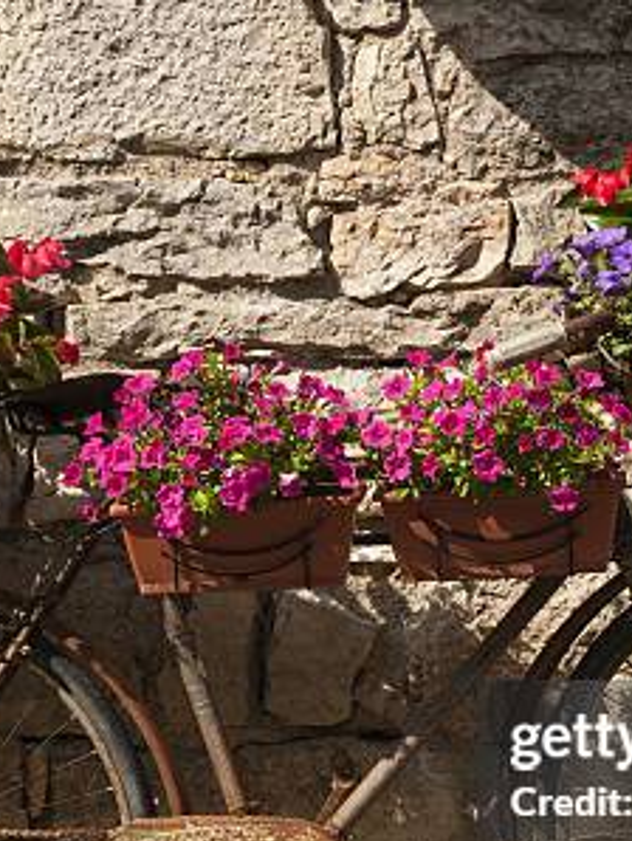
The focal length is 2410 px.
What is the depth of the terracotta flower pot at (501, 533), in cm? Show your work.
Edges: (391, 545), (619, 520)
Real size: about 38.1 cm
Size in pixels = sqrt((619 - 391)^2 + (545 - 520)^2) = 229 px
Distance from the camera = focal length * real size / size in pixels = 2410 * 38.1 / 229 = 401.0 cm
